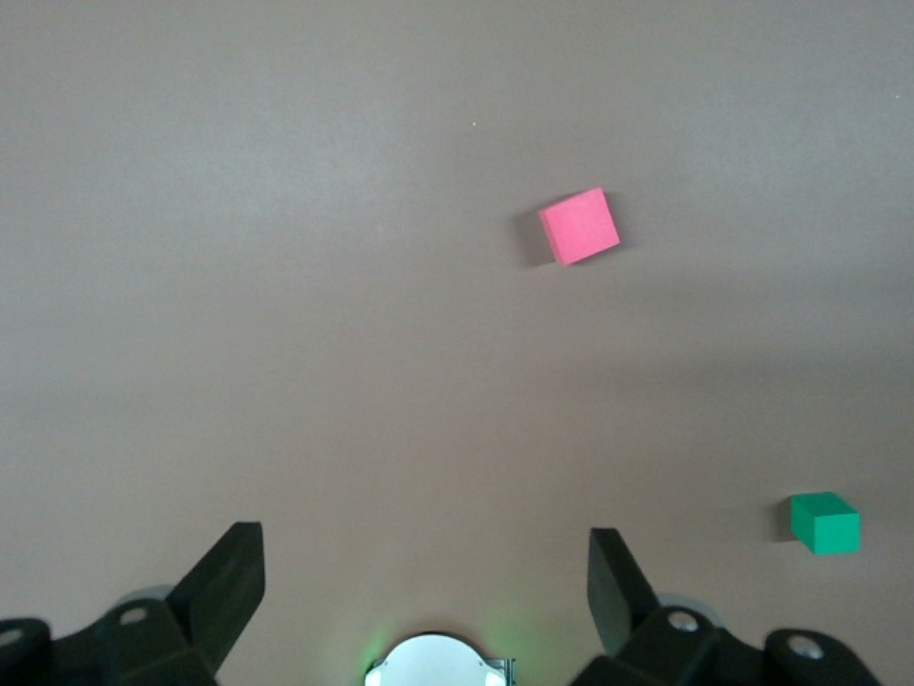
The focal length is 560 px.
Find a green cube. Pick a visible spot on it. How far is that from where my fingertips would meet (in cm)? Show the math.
Where the fingertips would meet: pixel (426, 558), depth ≈ 16.4 cm
Green cube: pixel (823, 520), depth ≈ 61.9 cm
Ahead = object depth − fingertip depth = 61.9 − 16.4 = 45.5 cm
Right of the fingertips ≈ 41.9 cm
Down from the fingertips ≈ 13.2 cm
Total distance = √(ahead² + right² + down²) = √(45.5² + 41.9² + 13.2²) = 63.2 cm
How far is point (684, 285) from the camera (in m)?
0.614
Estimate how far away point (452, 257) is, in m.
0.617
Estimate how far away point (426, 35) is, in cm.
56.5
